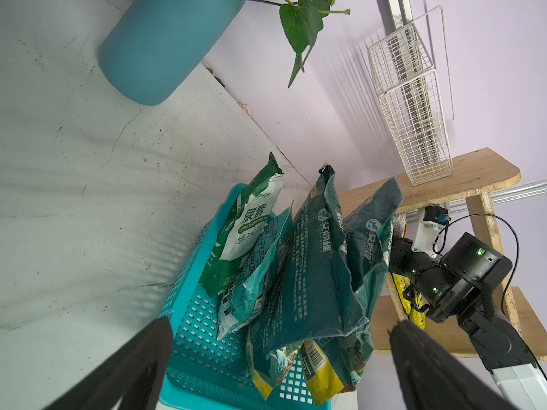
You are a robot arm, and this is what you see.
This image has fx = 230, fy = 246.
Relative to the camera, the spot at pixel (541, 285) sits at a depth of 0.613 metres.
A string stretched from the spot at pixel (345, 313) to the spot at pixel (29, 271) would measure 0.302 metres.
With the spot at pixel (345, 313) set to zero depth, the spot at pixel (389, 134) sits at 0.434 metres.
